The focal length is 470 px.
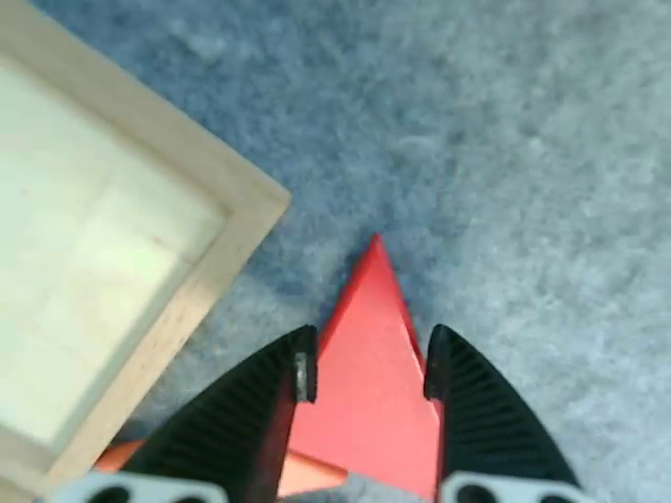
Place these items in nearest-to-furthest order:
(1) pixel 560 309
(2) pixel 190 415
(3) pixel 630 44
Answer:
(2) pixel 190 415 < (3) pixel 630 44 < (1) pixel 560 309

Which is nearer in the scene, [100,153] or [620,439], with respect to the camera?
[100,153]

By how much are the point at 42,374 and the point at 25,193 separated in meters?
0.053

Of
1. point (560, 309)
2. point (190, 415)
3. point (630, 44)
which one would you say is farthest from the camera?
point (560, 309)

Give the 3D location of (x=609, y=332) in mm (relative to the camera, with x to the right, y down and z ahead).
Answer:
(74, 23, 134)

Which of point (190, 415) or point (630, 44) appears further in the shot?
point (630, 44)

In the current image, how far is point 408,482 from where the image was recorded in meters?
0.143

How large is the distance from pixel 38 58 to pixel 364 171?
7.6 centimetres

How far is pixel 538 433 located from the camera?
87mm

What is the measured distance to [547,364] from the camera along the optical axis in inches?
5.41

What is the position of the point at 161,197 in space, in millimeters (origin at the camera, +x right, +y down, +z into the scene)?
(-45, -13, 115)

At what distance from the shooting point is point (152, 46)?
0.108 m

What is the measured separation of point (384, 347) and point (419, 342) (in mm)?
14

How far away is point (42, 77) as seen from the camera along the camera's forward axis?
105mm

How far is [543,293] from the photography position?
0.130m

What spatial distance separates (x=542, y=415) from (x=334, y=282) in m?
0.077

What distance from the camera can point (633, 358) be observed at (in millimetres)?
137

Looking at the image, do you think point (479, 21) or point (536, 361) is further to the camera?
point (536, 361)

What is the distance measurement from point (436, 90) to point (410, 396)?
0.264 ft

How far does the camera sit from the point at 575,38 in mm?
108

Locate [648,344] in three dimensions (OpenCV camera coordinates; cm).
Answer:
(8.5, 2.6, 13.5)

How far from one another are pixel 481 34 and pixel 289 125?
49 mm

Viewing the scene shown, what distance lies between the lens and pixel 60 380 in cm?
13.5
